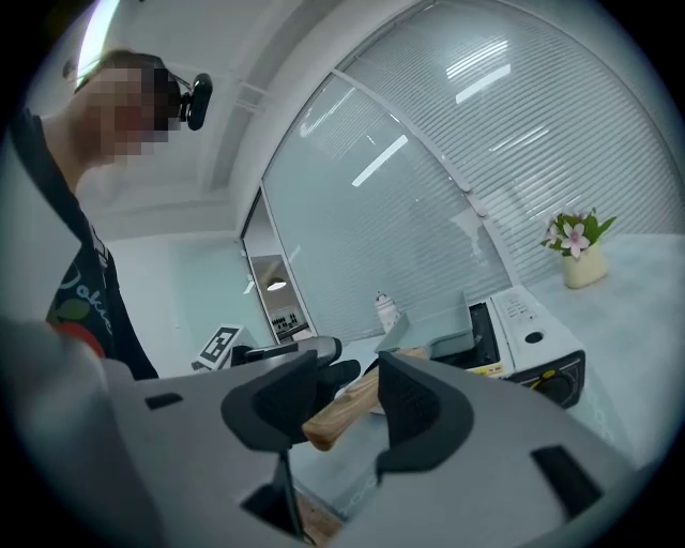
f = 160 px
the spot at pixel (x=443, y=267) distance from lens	537 millimeters
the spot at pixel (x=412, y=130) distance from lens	493 millimeters
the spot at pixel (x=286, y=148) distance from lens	1019 millimeters
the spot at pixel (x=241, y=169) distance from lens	1568 millimeters
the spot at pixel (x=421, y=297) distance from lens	607 millimeters
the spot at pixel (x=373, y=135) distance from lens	607 millimeters
